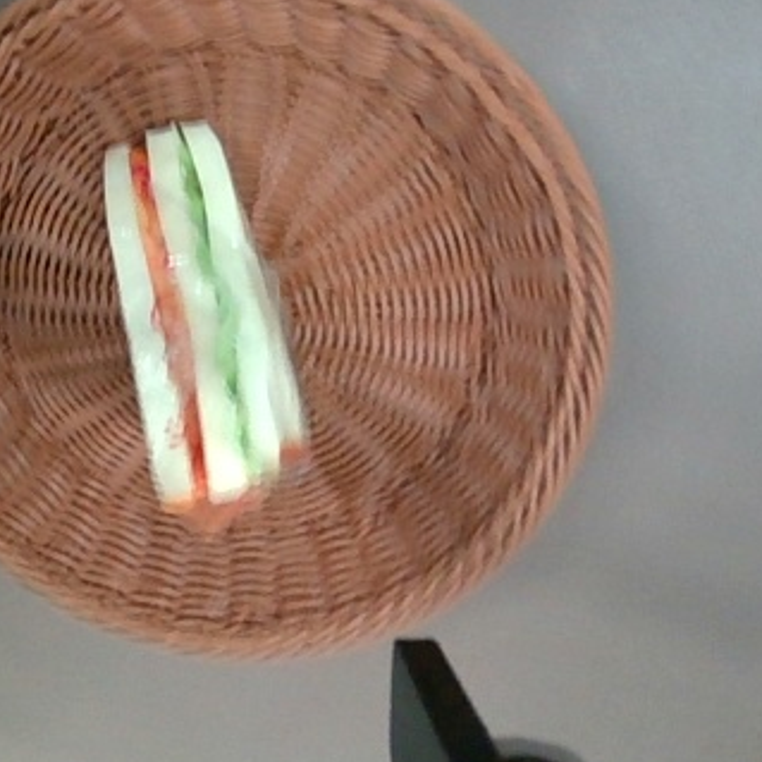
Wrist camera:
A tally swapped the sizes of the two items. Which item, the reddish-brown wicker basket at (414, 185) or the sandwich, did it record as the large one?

The sandwich.

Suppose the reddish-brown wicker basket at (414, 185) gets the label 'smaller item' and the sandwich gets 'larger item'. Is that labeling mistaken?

Yes.

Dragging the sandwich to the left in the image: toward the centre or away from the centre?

Away from the centre.

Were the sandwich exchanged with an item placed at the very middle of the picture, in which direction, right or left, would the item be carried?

Left.

